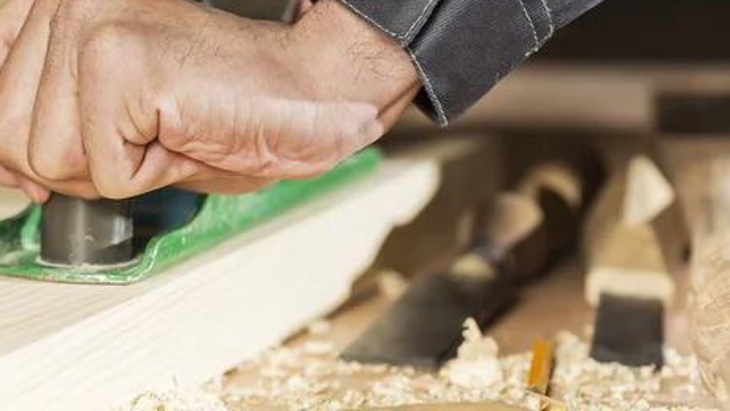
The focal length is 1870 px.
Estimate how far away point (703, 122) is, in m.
0.976
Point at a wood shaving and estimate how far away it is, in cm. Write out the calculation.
Position in the image: (475, 361)
Edge pixels: (473, 387), (476, 324)
Span in pixels = sqrt((476 - 473)^2 + (387 - 324)^2) = 63 px
True span: about 2.3 cm
Depth = focal length * true span / span in pixels = 1870 * 2.3 / 63 = 68.3 cm
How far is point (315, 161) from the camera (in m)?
0.659
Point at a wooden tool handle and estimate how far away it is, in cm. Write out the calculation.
Position in the image: (627, 235)
Edge pixels: (621, 294), (638, 156)
Span in pixels = sqrt((638 - 621)^2 + (294 - 156)^2) = 139 px
True span: about 6.1 cm
Depth = focal length * true span / span in pixels = 1870 * 6.1 / 139 = 82.1 cm
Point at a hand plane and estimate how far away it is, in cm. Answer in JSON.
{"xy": [172, 216], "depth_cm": 73.4}
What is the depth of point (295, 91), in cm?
64.1
